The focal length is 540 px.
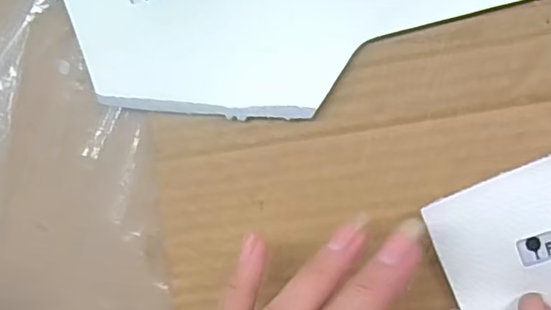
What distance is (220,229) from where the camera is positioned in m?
0.23

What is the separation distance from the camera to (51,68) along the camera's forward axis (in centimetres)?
25.0

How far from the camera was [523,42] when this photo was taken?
0.20 m

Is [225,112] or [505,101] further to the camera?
[225,112]

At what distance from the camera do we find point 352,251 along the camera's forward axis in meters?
0.19

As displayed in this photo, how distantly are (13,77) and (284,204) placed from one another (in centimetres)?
13.6

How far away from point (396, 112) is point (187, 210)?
0.315 ft

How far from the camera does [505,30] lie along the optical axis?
0.650 feet

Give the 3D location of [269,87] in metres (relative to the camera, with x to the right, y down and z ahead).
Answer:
(-0.002, -0.028, 0.218)

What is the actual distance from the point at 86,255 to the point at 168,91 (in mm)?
84

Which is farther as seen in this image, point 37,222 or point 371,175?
point 37,222

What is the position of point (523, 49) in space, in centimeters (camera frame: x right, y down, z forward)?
(9.4, -4.0, 19.7)

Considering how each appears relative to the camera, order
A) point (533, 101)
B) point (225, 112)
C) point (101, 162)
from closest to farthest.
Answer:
point (533, 101) → point (225, 112) → point (101, 162)

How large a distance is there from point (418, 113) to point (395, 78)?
0.02m

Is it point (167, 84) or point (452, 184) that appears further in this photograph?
point (167, 84)

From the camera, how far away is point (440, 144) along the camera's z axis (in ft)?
0.68

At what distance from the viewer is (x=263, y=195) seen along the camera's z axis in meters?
0.23

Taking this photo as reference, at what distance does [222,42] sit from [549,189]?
5.49 inches

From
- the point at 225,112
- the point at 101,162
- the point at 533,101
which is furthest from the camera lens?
the point at 101,162

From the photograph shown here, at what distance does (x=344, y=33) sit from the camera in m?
0.21

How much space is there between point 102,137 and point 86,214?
3.5 centimetres

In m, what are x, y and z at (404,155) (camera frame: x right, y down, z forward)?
(0.051, 0.000, 0.212)

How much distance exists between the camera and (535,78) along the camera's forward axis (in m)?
0.20
